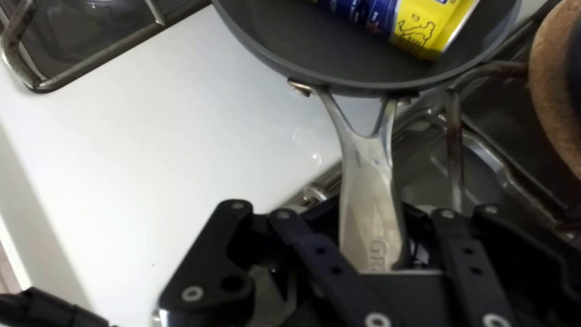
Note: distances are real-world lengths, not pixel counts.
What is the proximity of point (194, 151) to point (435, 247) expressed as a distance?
0.534ft

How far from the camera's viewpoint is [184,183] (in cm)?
21.2

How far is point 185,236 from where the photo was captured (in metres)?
0.20

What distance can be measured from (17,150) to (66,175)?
0.04 metres

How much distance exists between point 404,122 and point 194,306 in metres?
0.18

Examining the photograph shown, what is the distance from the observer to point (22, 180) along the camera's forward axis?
0.21m

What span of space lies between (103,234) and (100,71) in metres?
0.12

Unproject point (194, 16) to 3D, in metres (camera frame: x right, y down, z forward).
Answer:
(-0.077, -0.116, 0.260)

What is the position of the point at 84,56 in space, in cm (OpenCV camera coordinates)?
(-15.7, -8.2, 25.0)

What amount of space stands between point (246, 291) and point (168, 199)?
141mm

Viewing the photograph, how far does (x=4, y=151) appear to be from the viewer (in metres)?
0.22

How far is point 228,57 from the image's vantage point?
0.24 meters

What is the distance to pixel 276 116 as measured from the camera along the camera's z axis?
0.743 ft

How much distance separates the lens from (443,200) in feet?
0.68

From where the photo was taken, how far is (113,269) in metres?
0.20

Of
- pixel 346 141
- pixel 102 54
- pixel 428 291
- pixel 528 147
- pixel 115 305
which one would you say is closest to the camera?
pixel 428 291

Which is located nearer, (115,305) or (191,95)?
(115,305)

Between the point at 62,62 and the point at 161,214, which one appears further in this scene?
the point at 62,62

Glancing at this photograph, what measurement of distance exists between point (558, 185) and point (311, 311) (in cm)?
20.5

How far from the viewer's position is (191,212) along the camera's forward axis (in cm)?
20.5

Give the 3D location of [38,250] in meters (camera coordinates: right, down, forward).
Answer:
(-0.151, 0.051, 0.199)

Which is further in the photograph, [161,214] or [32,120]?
[32,120]

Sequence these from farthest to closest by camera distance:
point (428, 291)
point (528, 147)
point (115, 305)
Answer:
point (528, 147)
point (115, 305)
point (428, 291)
